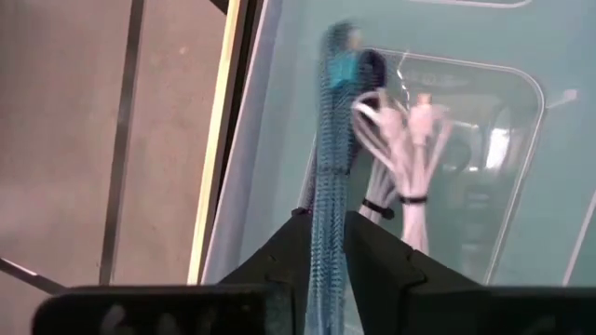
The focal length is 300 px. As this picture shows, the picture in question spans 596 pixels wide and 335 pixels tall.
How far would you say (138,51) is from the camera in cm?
120.3

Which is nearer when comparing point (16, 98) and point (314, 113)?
point (314, 113)

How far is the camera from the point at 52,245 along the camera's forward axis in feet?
4.798

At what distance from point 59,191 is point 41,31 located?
0.748 metres

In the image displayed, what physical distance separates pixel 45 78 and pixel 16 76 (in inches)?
8.38

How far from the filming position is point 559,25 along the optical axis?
15.7 cm

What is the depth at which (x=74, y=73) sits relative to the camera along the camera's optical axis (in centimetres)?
132.8

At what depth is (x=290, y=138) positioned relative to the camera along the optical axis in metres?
0.209

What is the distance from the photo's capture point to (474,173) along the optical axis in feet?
0.567

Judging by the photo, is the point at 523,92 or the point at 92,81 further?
the point at 92,81

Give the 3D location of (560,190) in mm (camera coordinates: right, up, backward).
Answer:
(141, -11, -162)

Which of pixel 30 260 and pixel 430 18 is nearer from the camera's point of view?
pixel 430 18

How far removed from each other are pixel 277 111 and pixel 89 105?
4.747 ft

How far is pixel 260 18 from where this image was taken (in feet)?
0.662

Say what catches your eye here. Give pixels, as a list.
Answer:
- teal braided USB-C cable (331, 140)

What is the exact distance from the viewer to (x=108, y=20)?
1.245m

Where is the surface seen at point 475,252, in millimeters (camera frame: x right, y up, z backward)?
(102, -48, -175)

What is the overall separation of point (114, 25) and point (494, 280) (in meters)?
1.536
